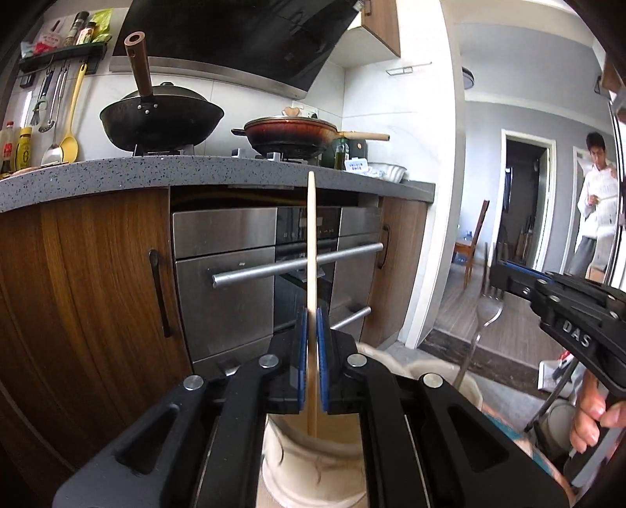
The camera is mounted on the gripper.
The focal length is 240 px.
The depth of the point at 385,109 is 104 cm.
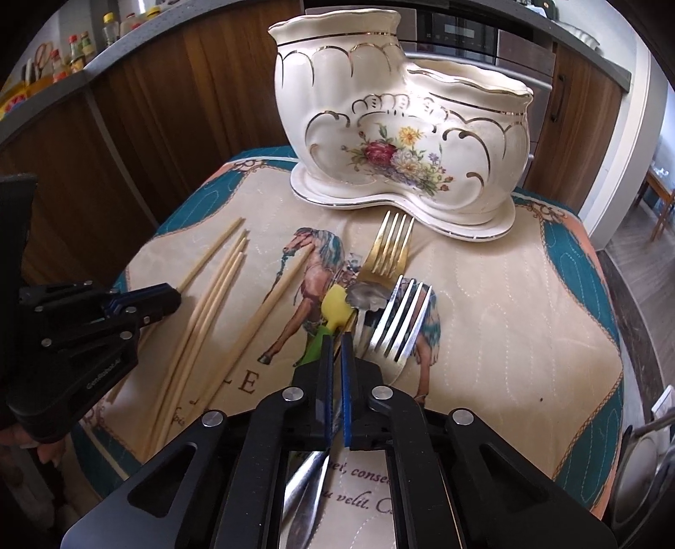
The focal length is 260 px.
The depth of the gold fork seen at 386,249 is 17 cm.
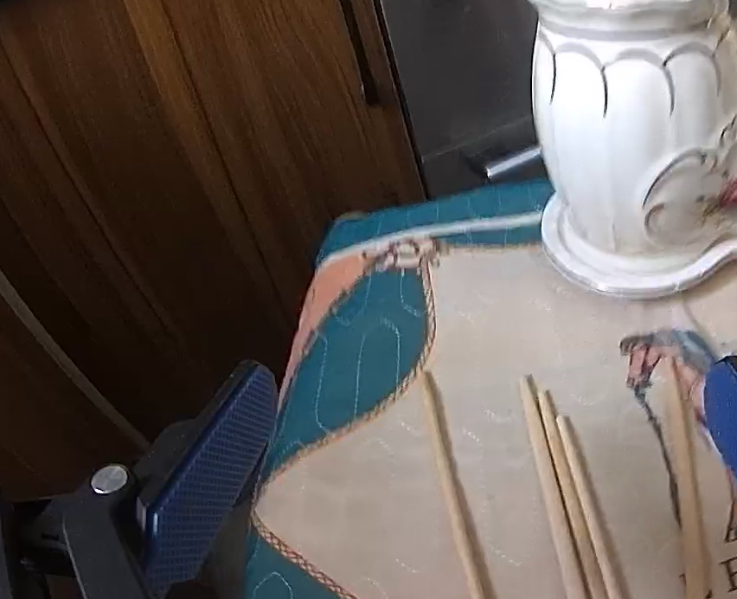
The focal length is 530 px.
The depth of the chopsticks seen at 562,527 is 17 cm.
